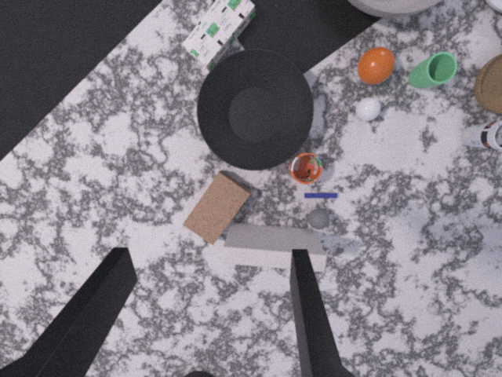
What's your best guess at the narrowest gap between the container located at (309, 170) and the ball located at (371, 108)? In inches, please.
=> ~4 in
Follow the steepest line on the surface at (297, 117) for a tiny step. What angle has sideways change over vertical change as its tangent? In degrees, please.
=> ~45 degrees
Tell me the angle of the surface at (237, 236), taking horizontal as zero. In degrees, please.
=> ~90 degrees
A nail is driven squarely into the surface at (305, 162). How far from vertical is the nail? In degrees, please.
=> ~0 degrees
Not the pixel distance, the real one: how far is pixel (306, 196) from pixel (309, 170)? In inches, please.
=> ~2 in
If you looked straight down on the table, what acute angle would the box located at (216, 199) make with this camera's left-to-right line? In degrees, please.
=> ~54 degrees
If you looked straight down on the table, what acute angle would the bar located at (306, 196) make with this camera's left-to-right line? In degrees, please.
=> ~0 degrees
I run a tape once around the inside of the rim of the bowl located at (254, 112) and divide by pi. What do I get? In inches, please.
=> ~8 in
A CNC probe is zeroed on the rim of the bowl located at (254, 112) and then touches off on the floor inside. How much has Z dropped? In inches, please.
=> ~2 in
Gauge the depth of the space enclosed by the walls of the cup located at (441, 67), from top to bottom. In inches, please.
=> ~2 in
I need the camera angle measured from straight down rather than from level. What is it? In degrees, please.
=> ~10 degrees
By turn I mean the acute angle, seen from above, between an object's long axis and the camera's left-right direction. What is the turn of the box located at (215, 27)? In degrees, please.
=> ~48 degrees
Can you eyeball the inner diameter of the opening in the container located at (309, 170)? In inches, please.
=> ~2 in
